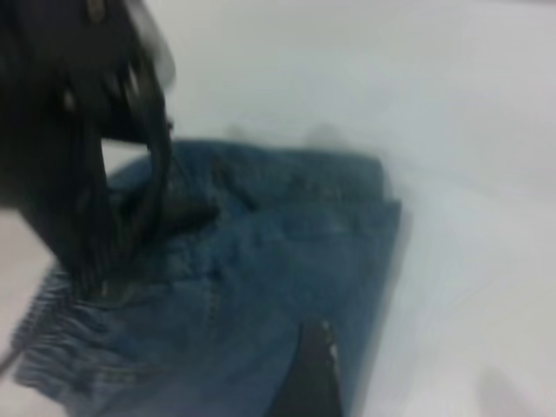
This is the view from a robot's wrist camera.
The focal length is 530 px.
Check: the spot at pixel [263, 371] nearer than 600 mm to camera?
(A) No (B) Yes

(B) Yes

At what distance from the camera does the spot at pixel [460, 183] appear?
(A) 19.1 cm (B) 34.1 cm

(B) 34.1 cm

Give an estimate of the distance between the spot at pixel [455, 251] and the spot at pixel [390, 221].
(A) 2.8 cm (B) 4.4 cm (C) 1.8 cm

(B) 4.4 cm

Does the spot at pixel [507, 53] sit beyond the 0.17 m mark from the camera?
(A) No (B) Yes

(B) Yes

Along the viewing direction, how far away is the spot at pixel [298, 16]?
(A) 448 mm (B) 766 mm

(A) 448 mm

